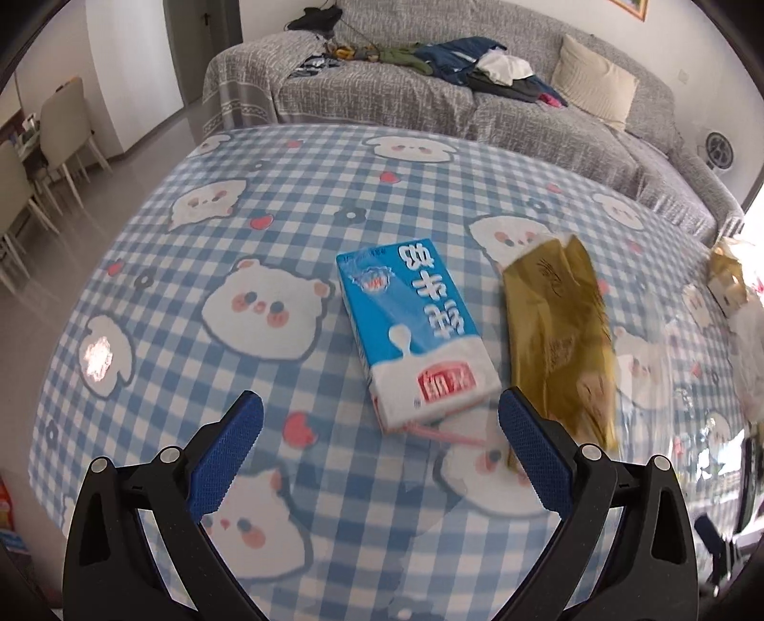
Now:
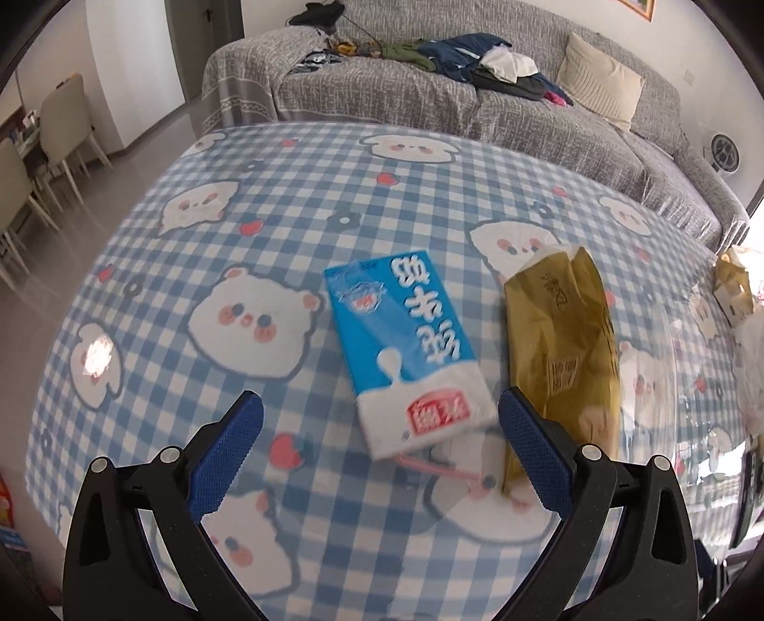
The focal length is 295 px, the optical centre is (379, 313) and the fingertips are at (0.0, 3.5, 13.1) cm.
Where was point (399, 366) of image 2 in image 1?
[408, 340]
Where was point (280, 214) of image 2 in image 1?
[288, 210]
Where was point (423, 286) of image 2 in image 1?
[428, 270]
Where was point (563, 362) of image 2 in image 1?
[560, 341]
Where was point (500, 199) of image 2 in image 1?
[497, 196]
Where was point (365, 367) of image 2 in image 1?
[377, 342]
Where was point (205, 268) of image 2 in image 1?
[217, 260]
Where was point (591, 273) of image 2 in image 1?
[584, 259]
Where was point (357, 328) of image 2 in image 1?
[369, 307]
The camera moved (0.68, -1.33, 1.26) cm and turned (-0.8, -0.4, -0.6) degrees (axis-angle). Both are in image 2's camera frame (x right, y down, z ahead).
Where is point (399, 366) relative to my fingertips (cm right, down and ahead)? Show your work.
Same point in image 1: (408, 340)
Lens distortion: small
Corrected for the turn = (408, 340) rotated by (0.8, 0.4, 0.6) degrees = (410, 336)
Disparity in y = 336 − 366 = -30 px
Pixels from centre = 336 − 313 = 23 px
Depth = (focal length × move down − pixels from centre × move ahead) ÷ disparity = (295 × (-1.33) − 23 × 1.26) ÷ (-30) = (-392.35 − 28.98) ÷ (-30) = -421.33 ÷ (-30) = 14.0 cm
Right of the camera = (x − centre x) × depth ÷ focal length = (399 − 379) × 14.0 ÷ 295 = 0.9 cm
Down from the camera = (y − centre y) × depth ÷ focal length = (366 − 313) × 14.0 ÷ 295 = 2.5 cm
From the fingertips = (right, down, depth) − fingertips = (0.9, 2.5, 14.0) − (0.0, 3.5, 13.1) = (0.9, -1.0, 0.9) cm
Between the fingers? maybe
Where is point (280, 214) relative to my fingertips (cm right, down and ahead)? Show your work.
Same point in image 1: (288, 210)
Lens distortion: too large to triangulate
Estimated depth ≈ 25.1 cm
Right of the camera ≈ -9.2 cm
Down from the camera ≈ -9.2 cm
From the fingertips = (right, down, depth) − fingertips = (-9.2, -9.2, 25.1) − (0.0, 3.5, 13.1) = (-9.2, -12.7, 12.0) cm
Between the fingers? no
